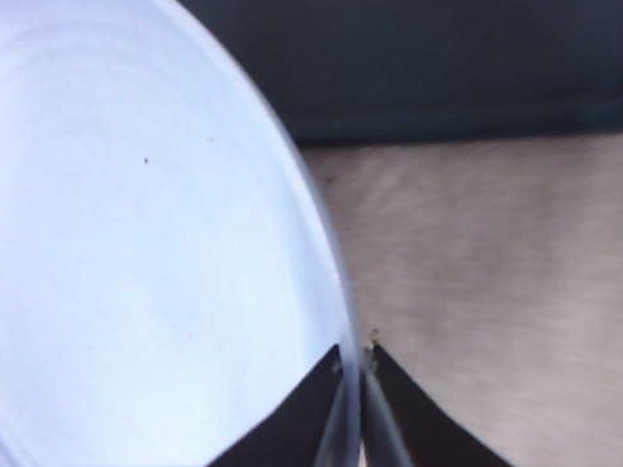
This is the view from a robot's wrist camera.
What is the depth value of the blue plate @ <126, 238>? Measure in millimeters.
169 mm.
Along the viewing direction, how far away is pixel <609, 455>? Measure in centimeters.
21 cm.
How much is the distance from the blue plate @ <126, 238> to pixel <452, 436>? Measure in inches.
4 in.
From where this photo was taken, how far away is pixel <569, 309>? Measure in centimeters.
22 cm.
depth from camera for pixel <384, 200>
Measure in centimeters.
26 cm.
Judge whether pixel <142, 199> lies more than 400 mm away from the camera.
No.
